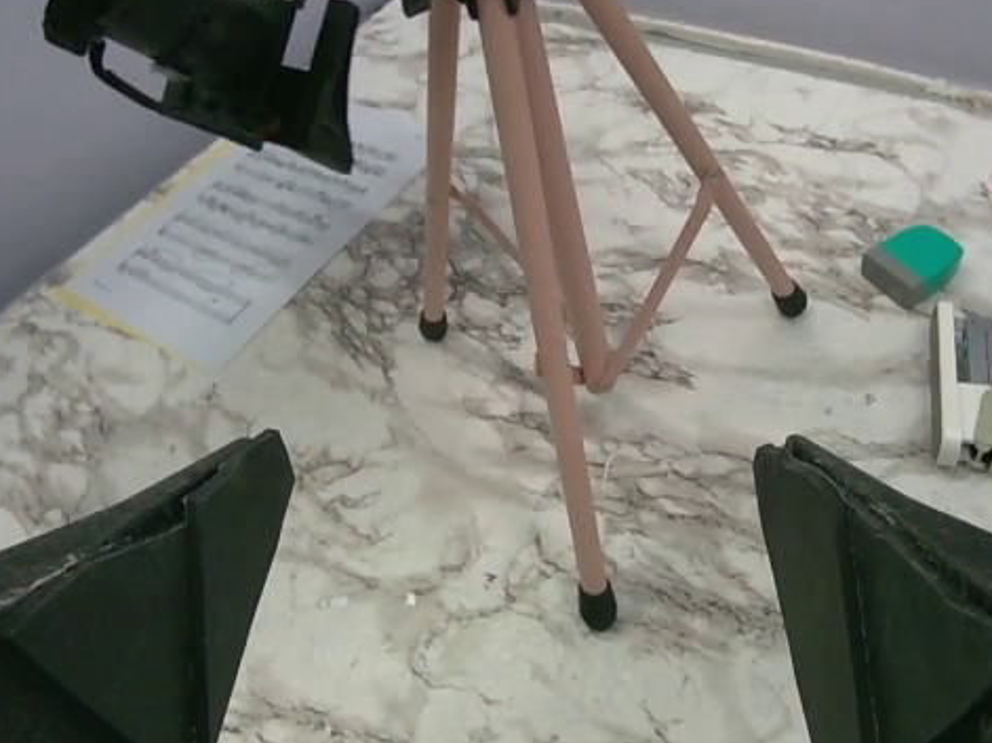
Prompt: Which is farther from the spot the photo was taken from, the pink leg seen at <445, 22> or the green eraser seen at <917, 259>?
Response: For the pink leg seen at <445, 22> versus the green eraser seen at <917, 259>, the deeper object is the green eraser.

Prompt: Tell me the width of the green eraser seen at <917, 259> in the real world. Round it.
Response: Width-wise, the green eraser seen at <917, 259> comes in at 2 inches.

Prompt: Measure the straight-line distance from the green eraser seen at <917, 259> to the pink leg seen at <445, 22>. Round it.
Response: Measured in 3D, the distance from the green eraser seen at <917, 259> to the pink leg seen at <445, 22> is 13 inches.

